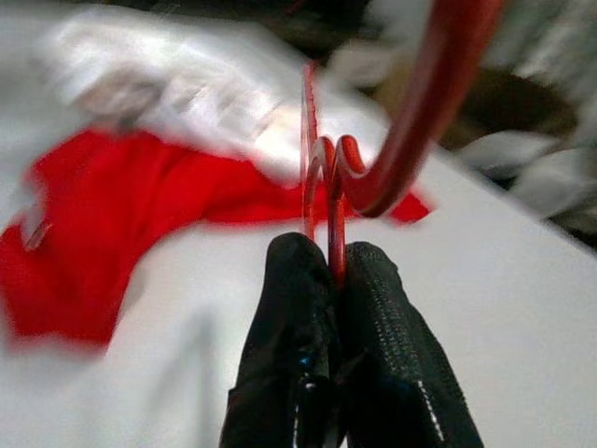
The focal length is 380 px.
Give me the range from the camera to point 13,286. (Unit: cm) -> Looks like 21.2 cm.
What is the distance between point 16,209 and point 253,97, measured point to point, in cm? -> Approximately 24.3 cm.
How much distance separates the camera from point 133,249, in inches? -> Point 133,249 sits about 11.1 in away.
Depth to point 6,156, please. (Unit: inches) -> Its depth is about 13.1 in.
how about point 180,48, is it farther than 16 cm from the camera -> Yes.
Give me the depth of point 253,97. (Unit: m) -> Maybe 0.412 m.
